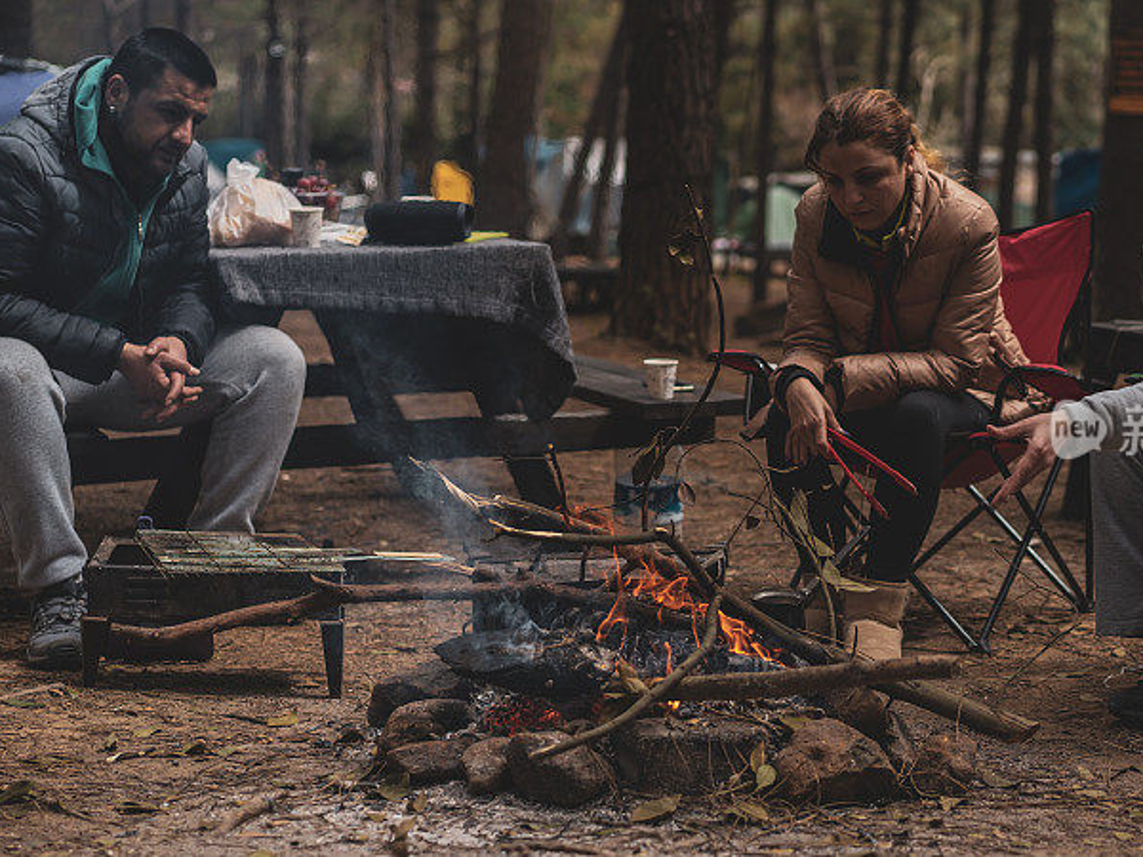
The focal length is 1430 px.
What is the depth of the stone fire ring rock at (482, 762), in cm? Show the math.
Edges: (485, 737), (485, 795)
Actual span ~ 11.8 cm
Span in the image = 795 - 737 = 58 px
Depth = focal length * actual span / span in the image = 1430 * 11.8 / 58 = 290.9 cm
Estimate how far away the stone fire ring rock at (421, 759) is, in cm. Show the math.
Edges: (384, 768), (463, 759)
Actual span ~ 16.5 cm
Span in the image = sqrt((463 - 384)**2 + (768 - 759)**2) = 80 px
Depth = focal length * actual span / span in the image = 1430 * 16.5 / 80 = 294.9 cm
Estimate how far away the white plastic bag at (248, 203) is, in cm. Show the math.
Edges: (208, 205), (301, 205)
Actual span ~ 29.6 cm
Span in the image = 301 - 208 = 93 px
Depth = focal length * actual span / span in the image = 1430 * 29.6 / 93 = 455.1 cm
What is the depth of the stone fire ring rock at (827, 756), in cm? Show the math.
Edges: (773, 765), (893, 766)
Actual span ~ 24.5 cm
Span in the image = sqrt((893 - 773)**2 + (766 - 765)**2) = 120 px
Depth = focal length * actual span / span in the image = 1430 * 24.5 / 120 = 292.0 cm
